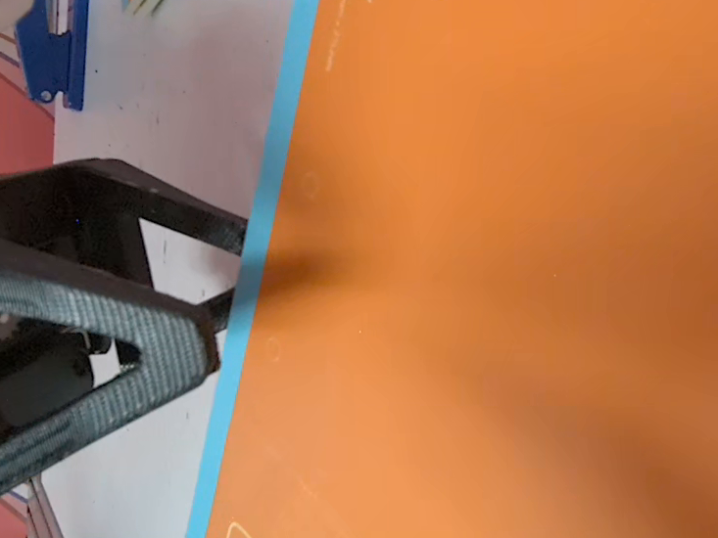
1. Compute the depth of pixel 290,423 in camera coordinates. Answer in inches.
Depth: 7.8in.
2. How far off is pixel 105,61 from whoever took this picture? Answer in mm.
It's roughly 455mm from the lens.
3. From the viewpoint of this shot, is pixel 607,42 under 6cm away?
nope
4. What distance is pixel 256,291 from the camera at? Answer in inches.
About 8.1in.
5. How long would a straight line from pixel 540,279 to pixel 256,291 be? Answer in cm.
The distance is about 10.7cm.
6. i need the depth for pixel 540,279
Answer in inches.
Roughly 4.8in from the viewpoint.
